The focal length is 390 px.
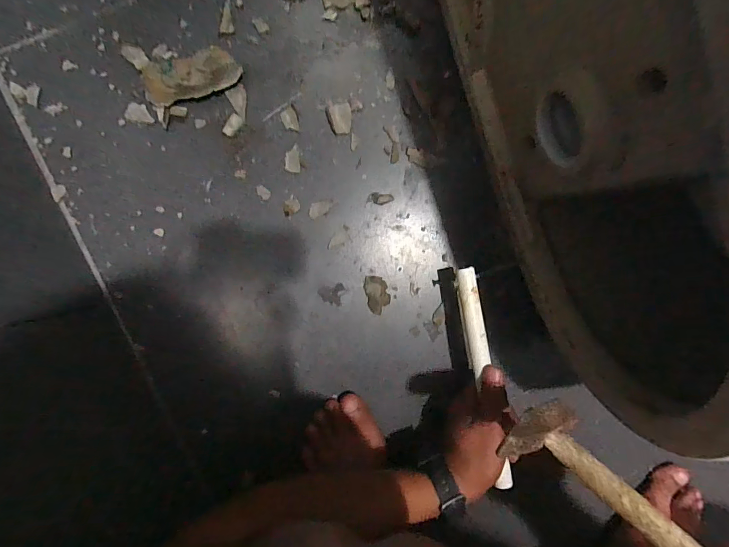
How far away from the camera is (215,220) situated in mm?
441

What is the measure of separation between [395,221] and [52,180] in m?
0.37

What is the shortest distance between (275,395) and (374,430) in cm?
12.1

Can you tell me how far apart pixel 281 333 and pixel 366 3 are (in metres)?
0.38

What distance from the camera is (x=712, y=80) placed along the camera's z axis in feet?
0.56

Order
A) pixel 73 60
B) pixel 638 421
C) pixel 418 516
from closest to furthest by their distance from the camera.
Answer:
pixel 638 421 < pixel 418 516 < pixel 73 60

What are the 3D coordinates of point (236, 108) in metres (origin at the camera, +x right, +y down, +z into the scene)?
(-0.140, -0.181, 0.431)

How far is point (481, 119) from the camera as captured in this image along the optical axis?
1.429 feet

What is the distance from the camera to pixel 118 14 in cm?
41.3

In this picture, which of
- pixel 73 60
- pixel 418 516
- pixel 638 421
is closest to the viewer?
pixel 638 421

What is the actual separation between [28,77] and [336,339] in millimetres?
428

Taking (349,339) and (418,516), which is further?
(349,339)

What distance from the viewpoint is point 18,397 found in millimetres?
344

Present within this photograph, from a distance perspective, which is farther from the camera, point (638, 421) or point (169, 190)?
point (169, 190)

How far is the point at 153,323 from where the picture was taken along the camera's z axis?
0.44 metres

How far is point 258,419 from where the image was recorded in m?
0.45

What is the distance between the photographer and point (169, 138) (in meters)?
0.43

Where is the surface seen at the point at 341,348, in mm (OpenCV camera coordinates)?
(-28, 90, 468)

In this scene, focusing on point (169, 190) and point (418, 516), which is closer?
point (418, 516)

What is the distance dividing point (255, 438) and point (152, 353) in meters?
0.15

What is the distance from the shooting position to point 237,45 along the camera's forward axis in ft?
1.40

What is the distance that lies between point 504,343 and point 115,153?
1.620ft

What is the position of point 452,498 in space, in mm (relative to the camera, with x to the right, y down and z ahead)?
(83, 211, 369)
